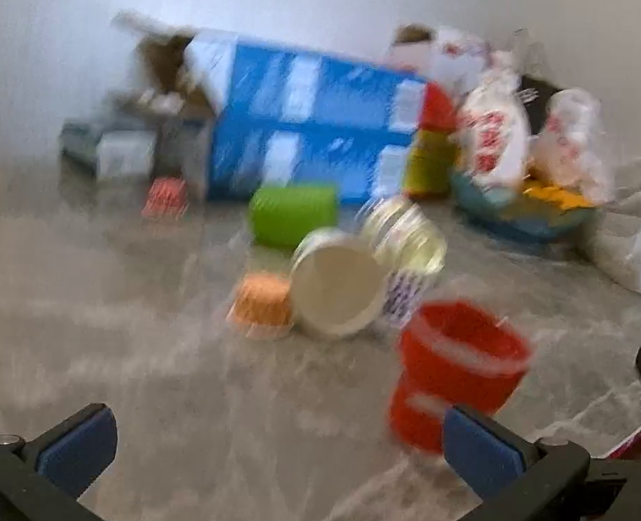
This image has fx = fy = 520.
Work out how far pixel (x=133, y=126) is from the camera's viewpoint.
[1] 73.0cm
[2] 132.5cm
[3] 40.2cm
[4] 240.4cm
[1] 73.0cm
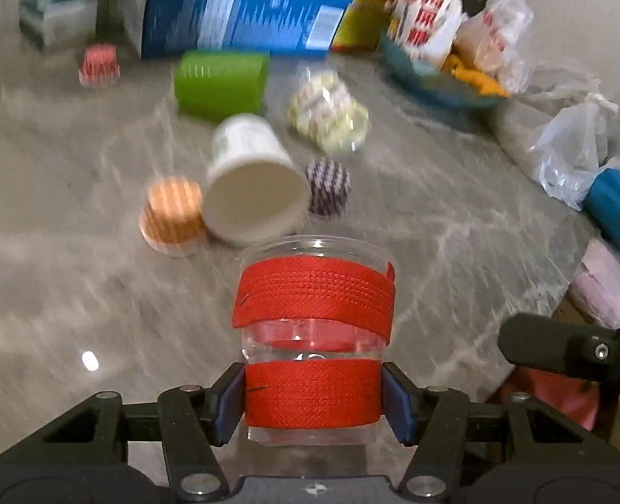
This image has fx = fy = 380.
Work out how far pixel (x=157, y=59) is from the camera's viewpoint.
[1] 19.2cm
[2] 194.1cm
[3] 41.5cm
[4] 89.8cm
[3] 41.5cm
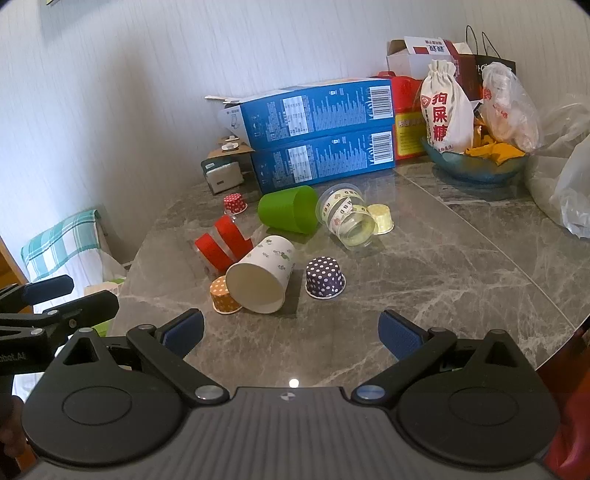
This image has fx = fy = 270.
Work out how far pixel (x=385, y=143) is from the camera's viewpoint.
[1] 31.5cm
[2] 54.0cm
[2] 54.0cm
